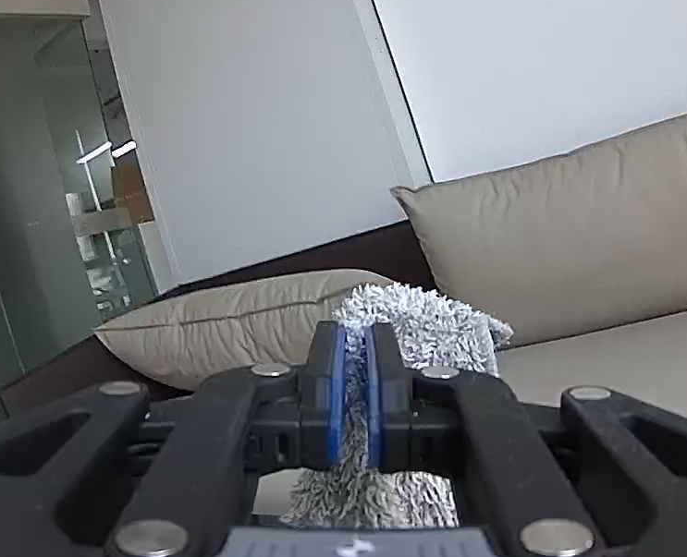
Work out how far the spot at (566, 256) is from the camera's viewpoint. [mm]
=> 1221 millimetres
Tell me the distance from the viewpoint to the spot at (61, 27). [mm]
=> 3562 millimetres
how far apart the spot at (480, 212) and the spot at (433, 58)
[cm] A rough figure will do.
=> 53 centimetres
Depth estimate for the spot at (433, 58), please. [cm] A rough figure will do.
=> 165 centimetres
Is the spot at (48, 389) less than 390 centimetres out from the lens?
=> Yes
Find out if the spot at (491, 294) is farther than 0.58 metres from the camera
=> Yes
